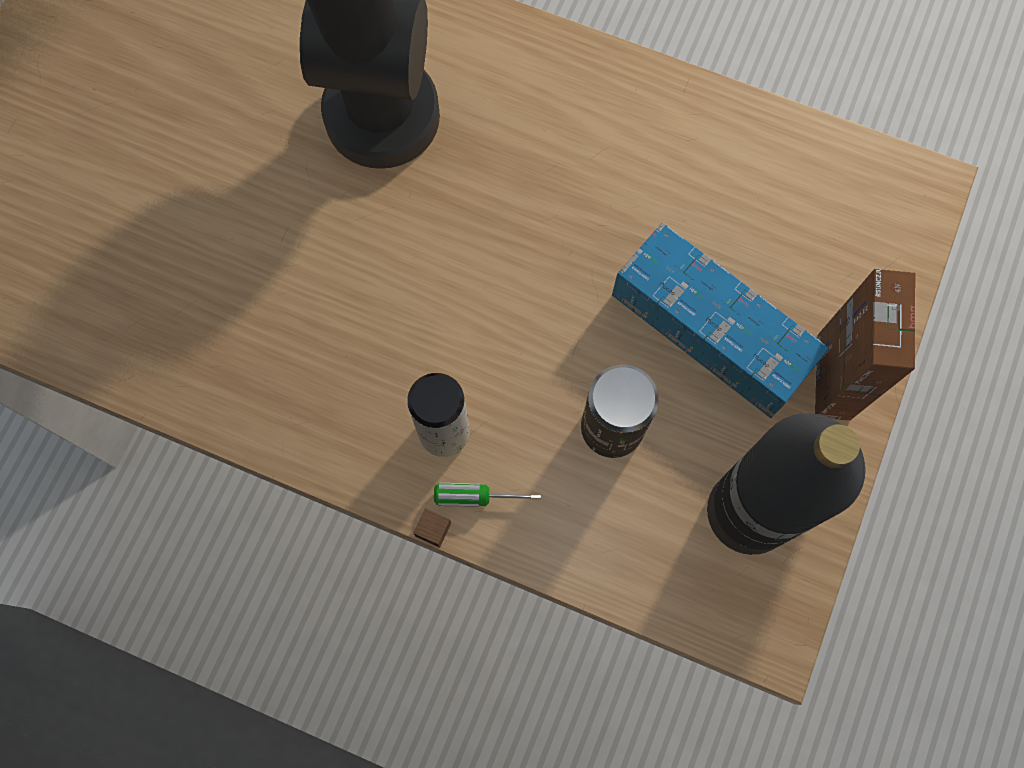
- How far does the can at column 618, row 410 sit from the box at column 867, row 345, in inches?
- 9.1 inches
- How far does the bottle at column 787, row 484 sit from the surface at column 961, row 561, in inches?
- 52.3 inches
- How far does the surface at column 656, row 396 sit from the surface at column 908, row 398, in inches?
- 49.2 inches
